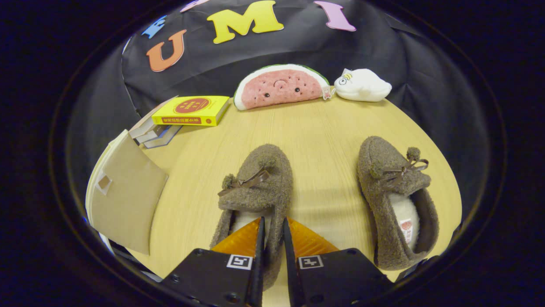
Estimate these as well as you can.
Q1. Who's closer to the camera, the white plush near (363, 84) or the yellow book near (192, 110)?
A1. white plush

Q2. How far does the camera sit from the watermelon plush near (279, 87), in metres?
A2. 0.378

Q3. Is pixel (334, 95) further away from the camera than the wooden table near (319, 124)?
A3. Yes

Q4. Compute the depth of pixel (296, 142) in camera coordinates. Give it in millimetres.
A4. 289

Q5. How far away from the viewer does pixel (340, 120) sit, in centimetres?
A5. 32.7

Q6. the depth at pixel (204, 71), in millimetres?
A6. 569

